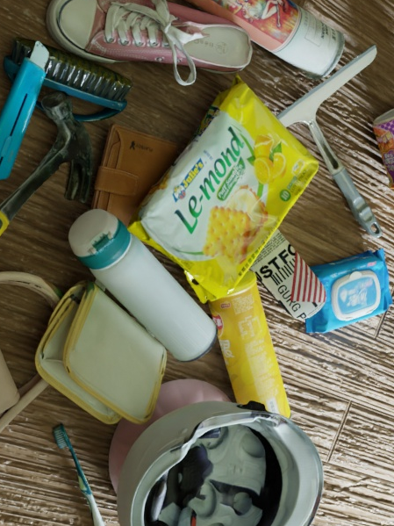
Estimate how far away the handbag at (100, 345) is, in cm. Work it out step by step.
Edges: (50, 316), (156, 400)
Real size parallel to the image plane ≈ 16.1 cm
Size in the image = sqrt((156 - 50)^2 + (400 - 316)^2) = 135 px
Focal length ≈ 810 px
Distance = focal length * real size / size in the image = 810 * 16.1 / 135 = 96.6 cm
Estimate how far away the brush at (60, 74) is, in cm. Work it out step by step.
Edges: (5, 56), (125, 108)
Real size parallel to the image plane ≈ 14.6 cm
Size in the image = sqrt((125 - 5)^2 + (108 - 56)^2) = 131 px
Distance = focal length * real size / size in the image = 810 * 14.6 / 131 = 90.3 cm
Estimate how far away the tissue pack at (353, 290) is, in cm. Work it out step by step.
Edges: (304, 321), (392, 297)
Real size parallel to the image plane ≈ 13.0 cm
Size in the image = sqrt((392 - 304)^2 + (321 - 297)^2) = 91 px
Distance = focal length * real size / size in the image = 810 * 13.0 / 91 = 115.7 cm
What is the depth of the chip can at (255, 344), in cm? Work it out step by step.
Edges: (248, 272), (286, 417)
Real size parallel to the image plane ≈ 20.0 cm
Size in the image = sqrt((286 - 248)^2 + (417 - 272)^2) = 150 px
Distance = focal length * real size / size in the image = 810 * 20.0 / 150 = 108.0 cm
